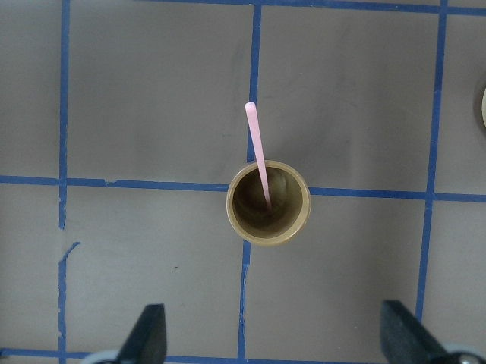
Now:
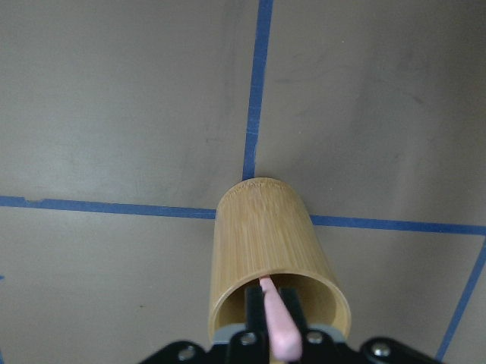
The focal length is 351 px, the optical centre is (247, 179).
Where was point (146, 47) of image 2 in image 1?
[188, 81]
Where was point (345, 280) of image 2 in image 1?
[327, 240]
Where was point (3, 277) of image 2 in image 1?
[79, 243]
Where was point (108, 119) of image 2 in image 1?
[163, 124]
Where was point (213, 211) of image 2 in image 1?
[228, 185]
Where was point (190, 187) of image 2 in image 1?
[212, 168]
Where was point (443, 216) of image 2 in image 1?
[389, 185]
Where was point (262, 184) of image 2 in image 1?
hidden
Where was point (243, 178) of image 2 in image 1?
[247, 161]
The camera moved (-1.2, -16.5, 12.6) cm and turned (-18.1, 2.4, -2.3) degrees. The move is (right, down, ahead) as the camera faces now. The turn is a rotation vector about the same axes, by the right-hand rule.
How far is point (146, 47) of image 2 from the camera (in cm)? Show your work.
Same point in image 1: (188, 81)
Lens distortion: small
Without the rotation = (188, 81) rotated by (18.1, -2.4, 2.3) degrees = (169, -60)
Parallax in y = -60 - 47 = -107 px
Pixels from centre = -60 - 179 = -239 px
Depth = (focal length * move down - pixels from centre * move ahead) / parallax = (351 * (-16.5) - (-239) * 12.6) / (-107) = (-5791.5 - (-3011.4)) / (-107) = -2780.1 / (-107) = 26.0 cm
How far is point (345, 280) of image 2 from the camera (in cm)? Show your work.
Same point in image 1: (327, 240)
Lens distortion: small
Without the rotation = (327, 240) rotated by (18.1, -2.4, 2.3) degrees = (311, 131)
Parallax in y = 131 - 280 = -149 px
Pixels from centre = 131 - 179 = -48 px
Depth = (focal length * move down - pixels from centre * move ahead) / parallax = (351 * (-16.5) - (-48) * 12.6) / (-149) = (-5791.5 - (-604.8)) / (-149) = -5186.7 / (-149) = 34.8 cm
